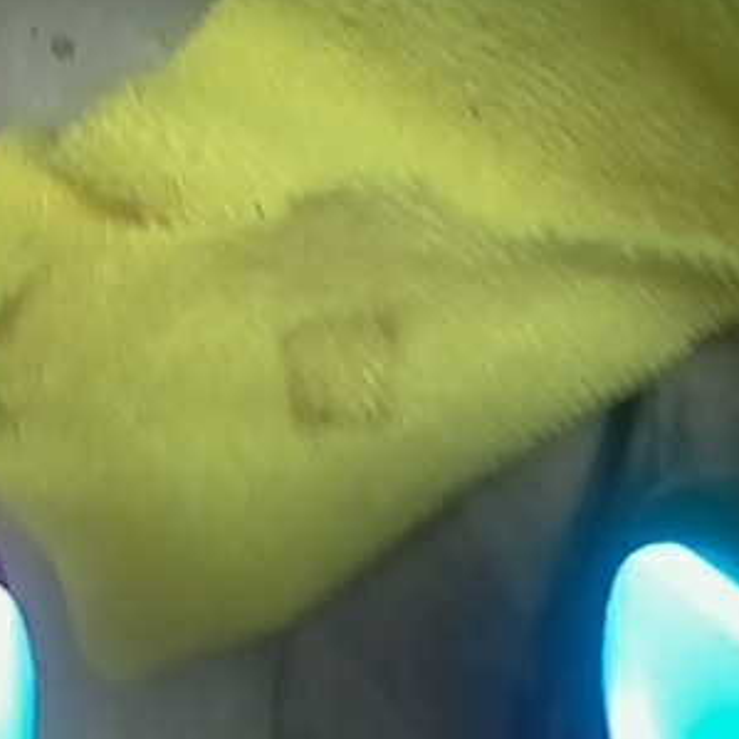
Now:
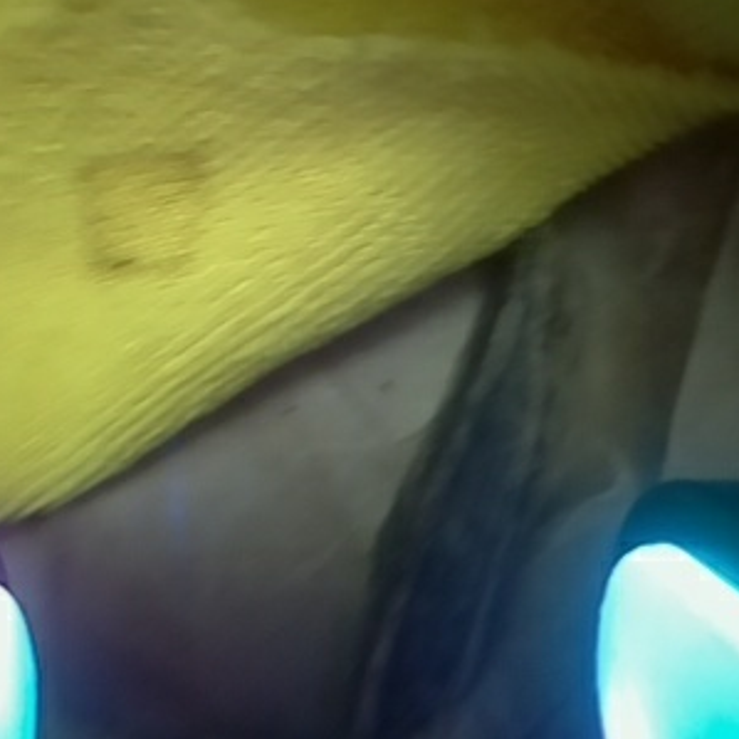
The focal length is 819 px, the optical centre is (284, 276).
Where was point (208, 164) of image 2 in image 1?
[403, 329]
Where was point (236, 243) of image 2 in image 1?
[427, 393]
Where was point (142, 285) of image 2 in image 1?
[344, 435]
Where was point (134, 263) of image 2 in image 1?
[334, 413]
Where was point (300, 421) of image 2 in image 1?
[467, 525]
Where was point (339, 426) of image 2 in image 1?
[502, 525]
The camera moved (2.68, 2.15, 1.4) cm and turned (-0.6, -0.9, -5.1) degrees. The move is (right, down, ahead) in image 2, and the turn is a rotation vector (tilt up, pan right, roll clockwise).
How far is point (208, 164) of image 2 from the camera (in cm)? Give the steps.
In image 1: (403, 329)
Lens distortion: small
With the camera's turn undone = (403, 329) rotated by (0.6, 0.9, 5.1) degrees = (411, 331)
Disparity in x = 411 - 208 = 203 px
Pixels from centre = 411 - 284 = 127 px
Depth = (focal length * move right - pixels from centre * move ahead) / disparity = (819 * 2.68 - 127 * 1.4) / 203 = (2194.92 - 177.8) / 203 = 2017.12 / 203 = 9.9 cm
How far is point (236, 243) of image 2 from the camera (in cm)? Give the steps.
In image 1: (427, 393)
Lens distortion: small
With the camera's turn undone = (427, 393) rotated by (0.6, 0.9, 5.1) degrees = (429, 397)
Disparity in x = 429 - 236 = 193 px
Pixels from centre = 429 - 284 = 145 px
Depth = (focal length * move right - pixels from centre * move ahead) / disparity = (819 * 2.68 - 145 * 1.4) / 193 = (2194.92 - 203) / 193 = 1991.92 / 193 = 10.3 cm
